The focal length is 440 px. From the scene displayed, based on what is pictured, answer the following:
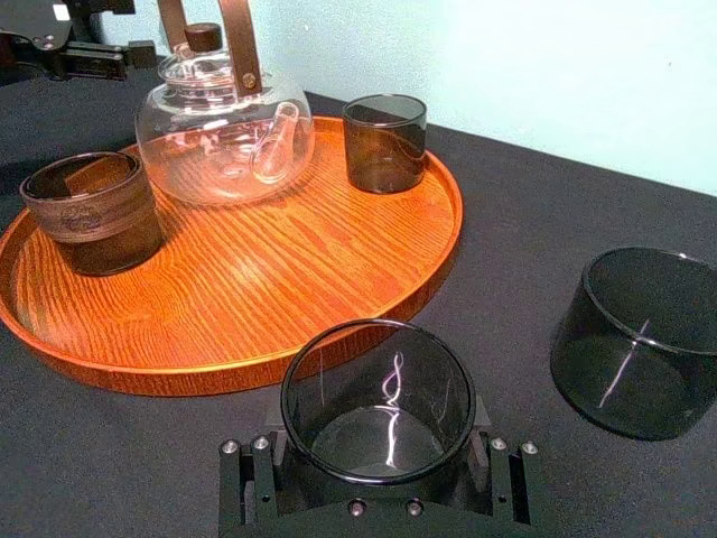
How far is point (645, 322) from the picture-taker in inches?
8.63

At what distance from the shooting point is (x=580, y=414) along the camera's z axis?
20.2cm

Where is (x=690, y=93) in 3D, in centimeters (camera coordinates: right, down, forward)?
(25.3, -14.0, 33.6)

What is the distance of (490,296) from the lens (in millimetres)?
268

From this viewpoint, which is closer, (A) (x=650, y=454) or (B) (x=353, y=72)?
(A) (x=650, y=454)

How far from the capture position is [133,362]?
0.764 feet

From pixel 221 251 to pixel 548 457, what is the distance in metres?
0.235

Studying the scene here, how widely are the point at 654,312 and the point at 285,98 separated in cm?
28.4

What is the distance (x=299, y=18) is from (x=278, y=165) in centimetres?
32.7

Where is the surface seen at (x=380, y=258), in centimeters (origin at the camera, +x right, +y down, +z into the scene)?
(1.3, -1.2, 29.6)

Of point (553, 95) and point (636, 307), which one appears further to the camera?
point (553, 95)

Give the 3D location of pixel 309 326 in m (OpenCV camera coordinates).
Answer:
(-0.029, 0.029, 0.249)

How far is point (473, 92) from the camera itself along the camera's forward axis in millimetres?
450

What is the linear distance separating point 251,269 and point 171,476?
13.9 centimetres

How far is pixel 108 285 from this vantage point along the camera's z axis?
0.930 ft

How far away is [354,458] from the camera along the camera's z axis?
184 millimetres

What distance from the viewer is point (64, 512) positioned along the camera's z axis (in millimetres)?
177

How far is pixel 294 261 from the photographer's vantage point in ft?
0.973

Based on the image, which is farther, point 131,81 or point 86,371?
point 131,81

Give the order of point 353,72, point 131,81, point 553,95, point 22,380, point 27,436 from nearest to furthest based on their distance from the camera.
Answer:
point 27,436
point 22,380
point 553,95
point 353,72
point 131,81

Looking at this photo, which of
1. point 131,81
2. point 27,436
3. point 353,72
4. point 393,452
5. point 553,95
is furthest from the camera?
point 131,81

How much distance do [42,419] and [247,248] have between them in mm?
153

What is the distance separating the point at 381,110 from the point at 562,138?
0.182 m
